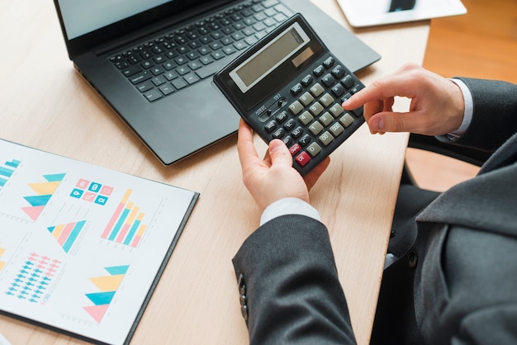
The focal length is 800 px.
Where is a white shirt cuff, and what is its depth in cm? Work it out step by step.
Pixel: (467, 110)
Endpoints: (460, 136), (464, 82)
Apparent span = √((464 - 460)² + (136 - 82)²) = 54 px
Actual span ≈ 7.2 cm
Depth = focal length × actual span / apparent span = 800 × 7.2 / 54 = 106.7 cm
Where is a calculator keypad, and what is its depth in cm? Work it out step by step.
Pixel: (317, 113)
Endpoints: (295, 167), (343, 68)
Apparent span = √((343 - 295)² + (167 - 68)²) = 110 px
Actual span ≈ 14.2 cm
Depth = focal length × actual span / apparent span = 800 × 14.2 / 110 = 103.3 cm
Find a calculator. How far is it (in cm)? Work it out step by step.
Pixel: (293, 92)
Endpoints: (253, 44), (338, 145)
Apparent span = √((338 - 253)² + (145 - 44)²) = 132 px
Actual span ≈ 16.9 cm
Depth = focal length × actual span / apparent span = 800 × 16.9 / 132 = 102.4 cm
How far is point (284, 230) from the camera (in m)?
0.92
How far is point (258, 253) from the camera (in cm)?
91.7
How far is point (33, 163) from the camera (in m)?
1.01
